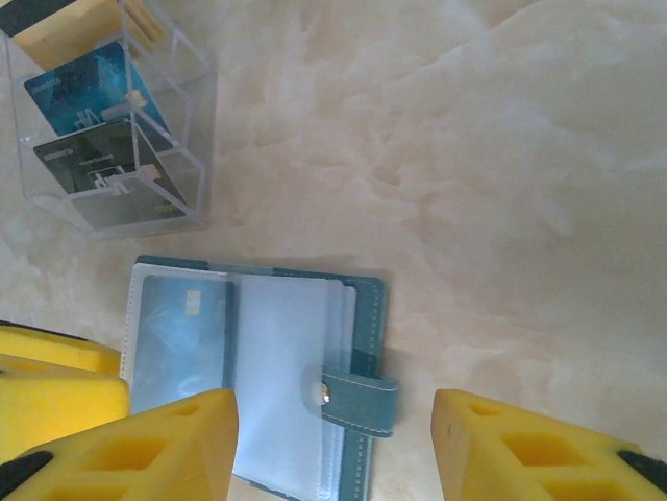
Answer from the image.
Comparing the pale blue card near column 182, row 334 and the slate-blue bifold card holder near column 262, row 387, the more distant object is the pale blue card.
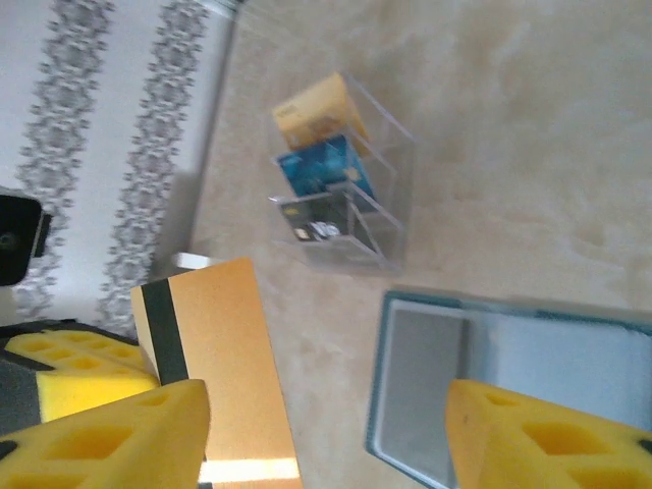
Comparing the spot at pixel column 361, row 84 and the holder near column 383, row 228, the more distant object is the spot at pixel column 361, row 84.
